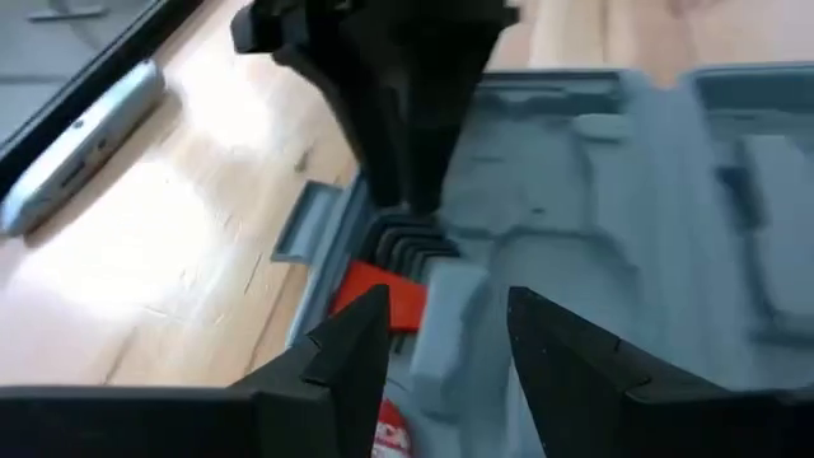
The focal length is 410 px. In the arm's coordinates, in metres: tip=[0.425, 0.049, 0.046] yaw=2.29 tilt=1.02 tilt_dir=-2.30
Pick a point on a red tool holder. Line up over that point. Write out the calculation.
Red tool holder: pixel (406, 304)
Spot straight below the gripper: (461, 351)
Error right in the image: about -0.020 m
Error up in the image: about 0.021 m
Image right, in the arm's axes = (cos(yaw), sin(yaw)) = (cos(2.29), sin(2.29)) = (-0.659, 0.752)
Image up, in the arm's axes = (-sin(yaw), cos(yaw)) = (-0.752, -0.659)
Move = error right * image right + error up * image up = -0.020 * (-0.659, 0.752) + 0.021 * (-0.752, -0.659) = (-0.003, -0.029) m
Target = tip + move = (0.425, 0.049) + (-0.003, -0.029) = (0.422, 0.020) m
Length of the move = sqrt((-0.003)^2 + (-0.029)^2) = 0.029 m
Lined up to begin with (within 0.02 m)? 0.029 >= 0.02, so no
